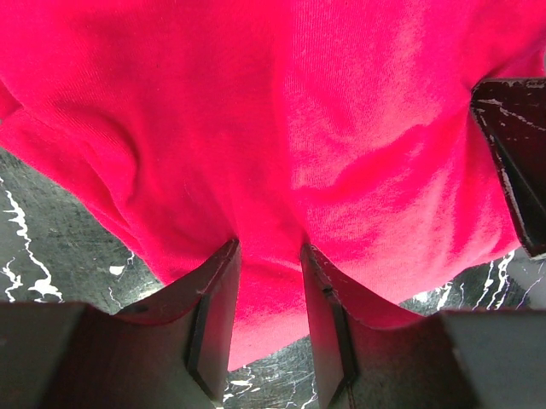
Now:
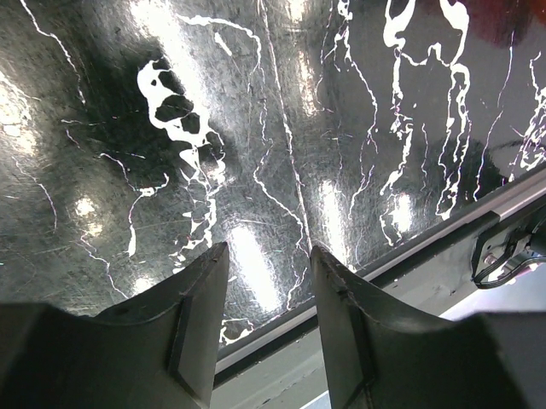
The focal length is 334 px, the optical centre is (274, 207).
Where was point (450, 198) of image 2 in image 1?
hidden
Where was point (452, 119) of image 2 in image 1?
[491, 280]
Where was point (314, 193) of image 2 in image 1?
hidden
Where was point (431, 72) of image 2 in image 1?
hidden
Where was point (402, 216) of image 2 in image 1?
hidden
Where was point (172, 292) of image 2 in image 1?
on the gripper
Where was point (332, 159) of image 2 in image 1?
hidden
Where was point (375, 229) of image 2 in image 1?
hidden
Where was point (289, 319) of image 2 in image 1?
out of view
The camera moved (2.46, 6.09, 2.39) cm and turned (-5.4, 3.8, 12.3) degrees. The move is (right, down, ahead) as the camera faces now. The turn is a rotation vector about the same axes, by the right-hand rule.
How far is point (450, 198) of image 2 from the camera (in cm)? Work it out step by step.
Same point in image 1: hidden, so can't triangulate
Estimated depth ≈ 29.1 cm
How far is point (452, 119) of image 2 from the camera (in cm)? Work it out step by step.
Same point in image 1: (491, 280)
Lens distortion: small
With the camera's turn undone = (491, 280) rotated by (5.4, -3.8, -12.3) degrees = (466, 203)
Shift in y = 203 - 119 = 84 px
Pixels from centre = 203 - 207 = -4 px
Depth = (focal length * move down - pixels from centre * move ahead) / shift = (334 * 6.09 - (-4) * 2.39) / 84 = (2034.06 - (-9.56)) / 84 = 2043.62 / 84 = 24.3 cm
